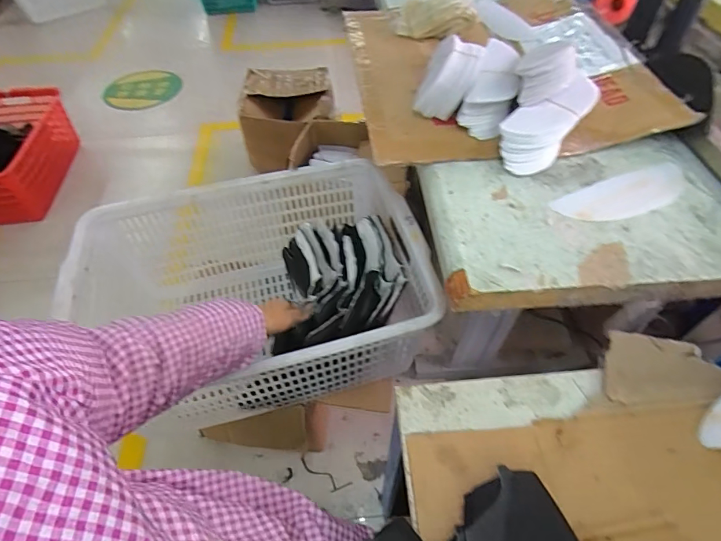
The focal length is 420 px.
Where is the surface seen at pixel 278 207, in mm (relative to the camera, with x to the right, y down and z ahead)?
(-172, -132, 892)

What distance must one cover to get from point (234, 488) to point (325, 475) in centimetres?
62.9

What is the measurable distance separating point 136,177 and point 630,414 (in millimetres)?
2030

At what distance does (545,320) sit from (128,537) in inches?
48.25

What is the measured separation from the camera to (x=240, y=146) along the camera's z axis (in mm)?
1909

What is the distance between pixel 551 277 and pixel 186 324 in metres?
0.427

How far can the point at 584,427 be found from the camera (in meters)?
0.432

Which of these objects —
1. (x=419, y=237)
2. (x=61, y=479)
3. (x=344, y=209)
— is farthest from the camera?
(x=344, y=209)

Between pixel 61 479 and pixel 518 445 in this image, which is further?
pixel 518 445

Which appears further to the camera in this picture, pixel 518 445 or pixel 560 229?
pixel 560 229

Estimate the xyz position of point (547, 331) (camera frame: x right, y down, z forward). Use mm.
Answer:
(551, 180, 1246)

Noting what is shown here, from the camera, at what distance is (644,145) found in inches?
25.02

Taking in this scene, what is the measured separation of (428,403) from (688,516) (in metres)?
0.247

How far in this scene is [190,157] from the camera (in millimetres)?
1902

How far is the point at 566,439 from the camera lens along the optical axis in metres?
0.424

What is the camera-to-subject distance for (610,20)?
2.934 feet

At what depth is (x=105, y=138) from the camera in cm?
200.6

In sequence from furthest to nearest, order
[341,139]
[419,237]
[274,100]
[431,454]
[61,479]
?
[274,100] → [341,139] → [419,237] → [431,454] → [61,479]

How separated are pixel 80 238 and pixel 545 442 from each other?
0.829 meters

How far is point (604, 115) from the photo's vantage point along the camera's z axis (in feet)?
2.128

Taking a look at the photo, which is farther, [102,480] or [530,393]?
[530,393]

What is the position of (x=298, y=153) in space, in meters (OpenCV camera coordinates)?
(-0.211, -0.397, 1.443)

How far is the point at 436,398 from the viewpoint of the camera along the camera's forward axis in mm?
463
